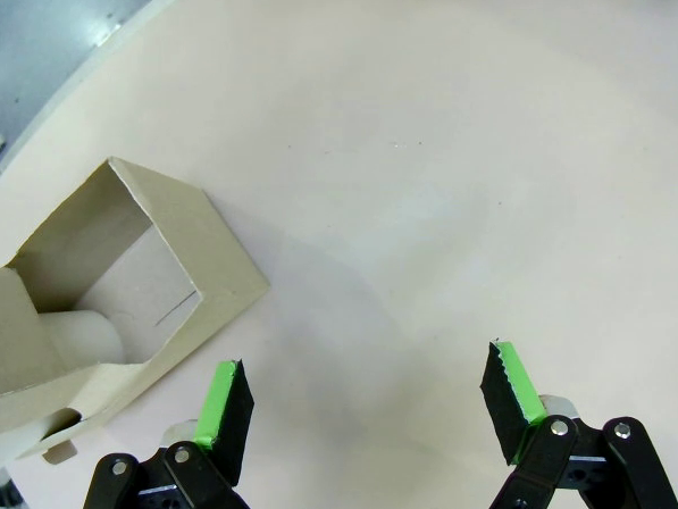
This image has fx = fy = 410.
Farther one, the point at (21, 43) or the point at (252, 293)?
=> point at (21, 43)
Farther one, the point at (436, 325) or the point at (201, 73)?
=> point at (201, 73)
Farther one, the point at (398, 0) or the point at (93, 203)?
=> point at (398, 0)
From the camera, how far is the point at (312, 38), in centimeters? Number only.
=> 26
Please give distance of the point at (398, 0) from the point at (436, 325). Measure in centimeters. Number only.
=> 22
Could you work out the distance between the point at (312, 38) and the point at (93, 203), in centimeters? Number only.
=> 18
